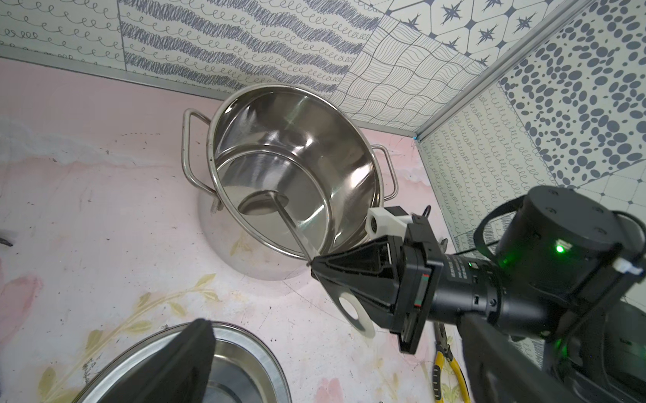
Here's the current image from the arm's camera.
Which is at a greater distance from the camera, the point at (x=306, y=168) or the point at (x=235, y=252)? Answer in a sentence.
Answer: The farther one is the point at (x=306, y=168).
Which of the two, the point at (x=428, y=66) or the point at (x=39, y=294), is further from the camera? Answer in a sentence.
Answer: I think the point at (x=428, y=66).
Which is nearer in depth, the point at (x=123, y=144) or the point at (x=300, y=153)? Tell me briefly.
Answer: The point at (x=123, y=144), I think.
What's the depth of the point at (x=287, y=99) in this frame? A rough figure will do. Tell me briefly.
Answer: Maybe 0.43 metres.
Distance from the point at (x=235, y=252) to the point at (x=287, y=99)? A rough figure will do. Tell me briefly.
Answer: 0.24 metres or so.
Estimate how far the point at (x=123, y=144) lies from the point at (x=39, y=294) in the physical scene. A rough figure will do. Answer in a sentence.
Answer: I get 0.21 metres.
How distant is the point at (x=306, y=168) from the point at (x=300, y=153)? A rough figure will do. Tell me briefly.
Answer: About 0.03 metres, straight-line.
